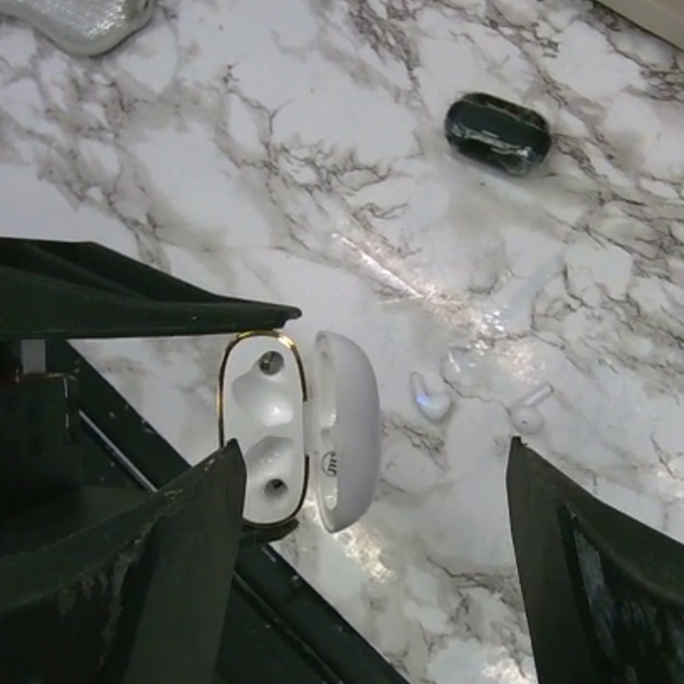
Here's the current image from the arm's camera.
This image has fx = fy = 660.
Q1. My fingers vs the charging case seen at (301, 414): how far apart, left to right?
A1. left by 2.0 cm

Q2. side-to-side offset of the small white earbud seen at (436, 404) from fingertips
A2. right by 2.8 cm

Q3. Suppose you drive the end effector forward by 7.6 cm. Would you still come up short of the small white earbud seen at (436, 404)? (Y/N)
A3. Y

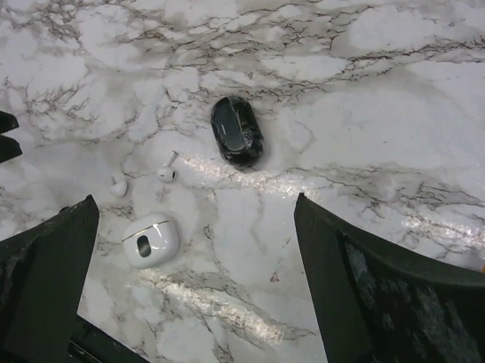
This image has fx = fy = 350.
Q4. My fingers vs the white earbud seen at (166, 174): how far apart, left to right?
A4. left by 3.4 cm

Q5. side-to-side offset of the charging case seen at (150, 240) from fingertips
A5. left by 4.5 cm

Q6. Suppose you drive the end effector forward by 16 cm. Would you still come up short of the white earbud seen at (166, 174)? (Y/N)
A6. N

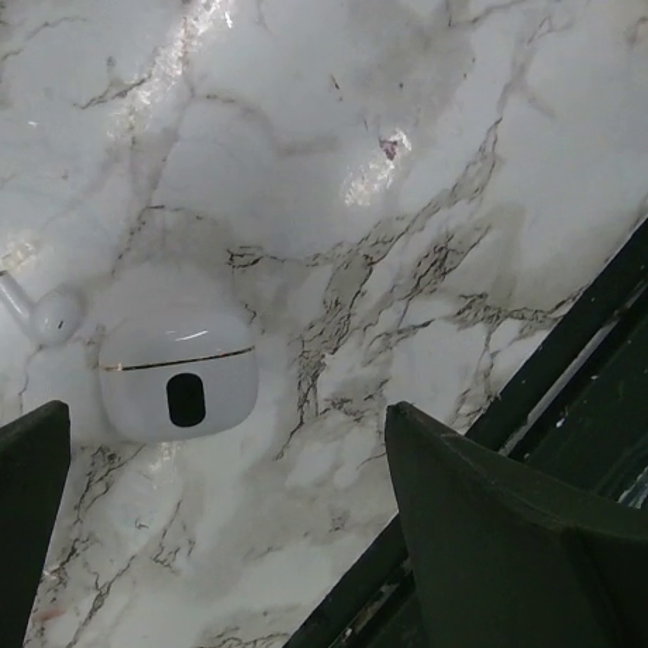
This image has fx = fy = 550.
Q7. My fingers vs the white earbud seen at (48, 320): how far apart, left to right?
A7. left by 6.0 cm

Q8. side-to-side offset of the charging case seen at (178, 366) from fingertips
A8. left by 1.8 cm

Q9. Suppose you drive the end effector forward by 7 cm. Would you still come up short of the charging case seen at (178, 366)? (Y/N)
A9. N

